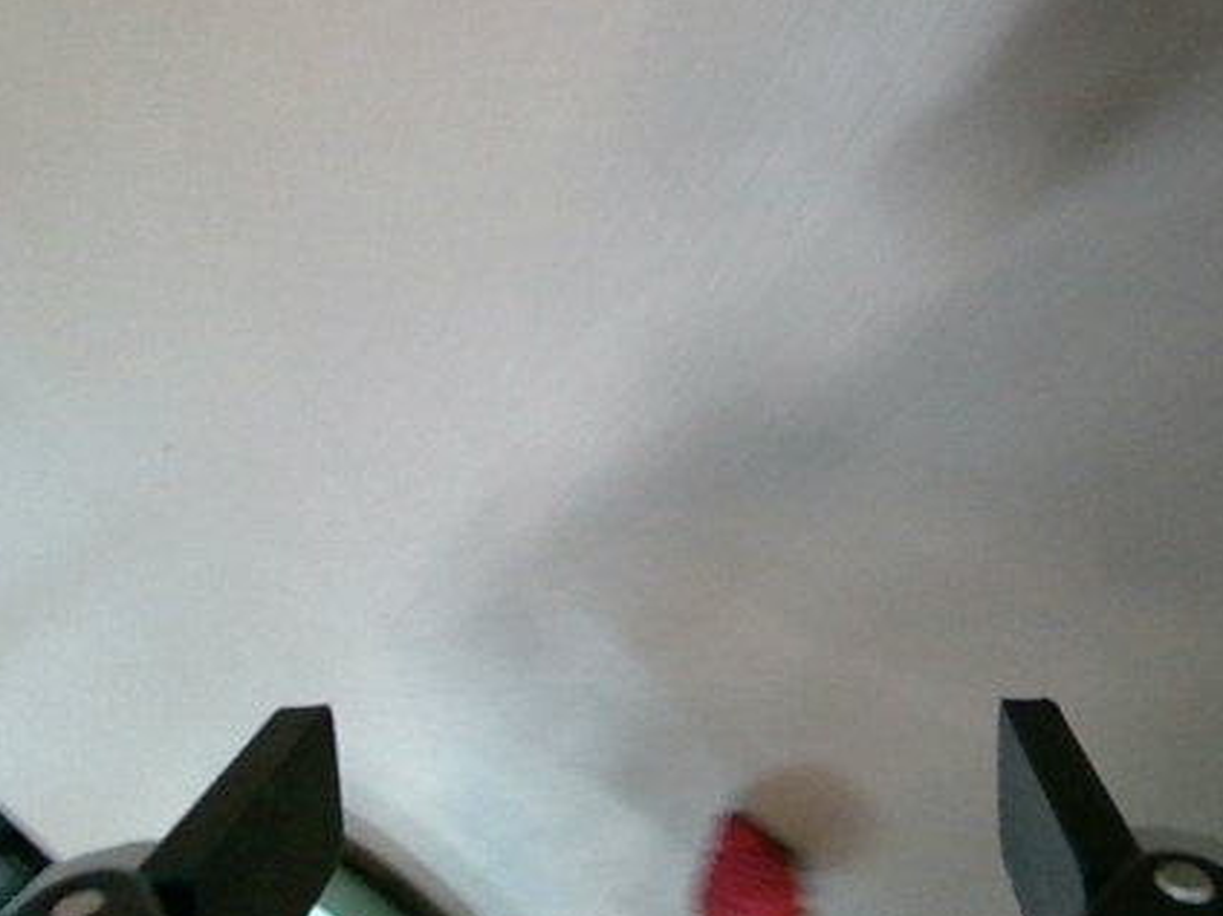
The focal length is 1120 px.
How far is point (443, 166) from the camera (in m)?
0.230
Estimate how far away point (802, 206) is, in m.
0.191
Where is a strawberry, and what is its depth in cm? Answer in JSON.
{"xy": [747, 902], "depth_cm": 31.2}
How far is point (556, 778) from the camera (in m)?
0.371
